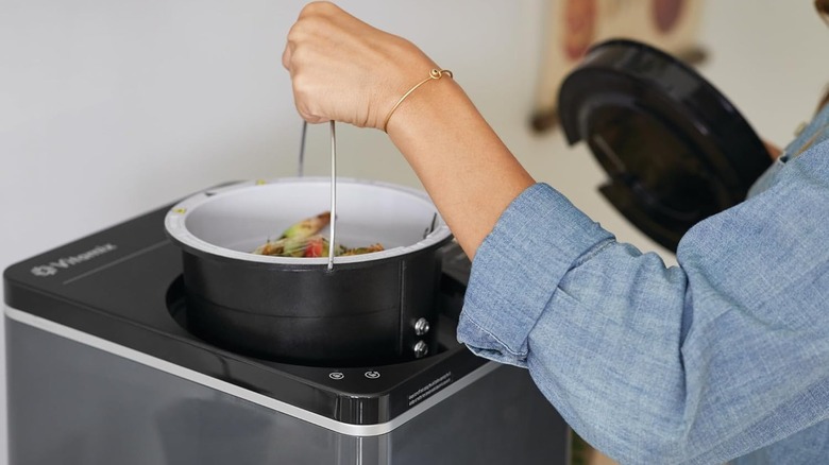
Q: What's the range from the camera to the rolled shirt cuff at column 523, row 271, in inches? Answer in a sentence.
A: That's 43.0 in.
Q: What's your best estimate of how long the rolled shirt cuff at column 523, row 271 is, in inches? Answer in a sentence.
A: My estimate is 4.8 in.
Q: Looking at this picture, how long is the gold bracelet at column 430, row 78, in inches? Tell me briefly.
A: Approximately 2.4 in.
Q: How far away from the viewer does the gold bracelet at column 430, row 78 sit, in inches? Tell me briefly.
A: Somewhere near 44.9 in.
